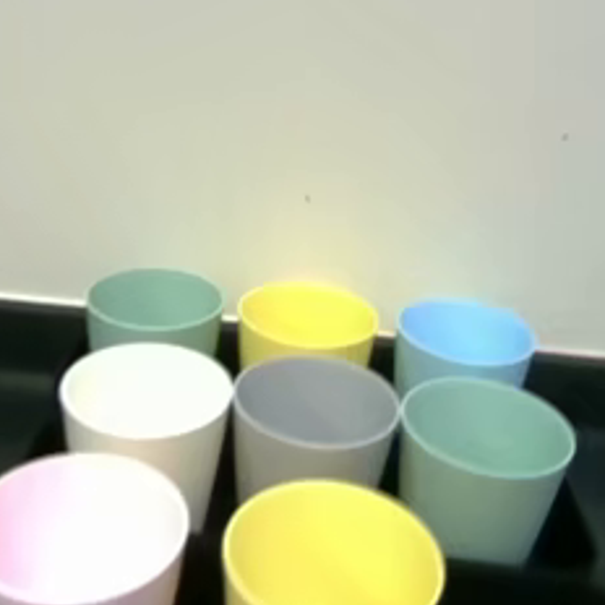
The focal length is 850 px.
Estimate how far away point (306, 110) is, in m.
0.484
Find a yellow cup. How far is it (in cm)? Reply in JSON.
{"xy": [332, 551], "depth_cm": 32.6}
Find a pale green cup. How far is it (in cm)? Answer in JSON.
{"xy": [481, 509], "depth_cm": 35.4}
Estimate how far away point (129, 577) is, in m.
0.327
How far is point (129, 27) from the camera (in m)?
0.473
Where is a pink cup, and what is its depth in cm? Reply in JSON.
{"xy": [76, 522], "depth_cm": 32.8}
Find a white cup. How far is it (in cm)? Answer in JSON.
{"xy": [144, 389], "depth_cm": 40.6}
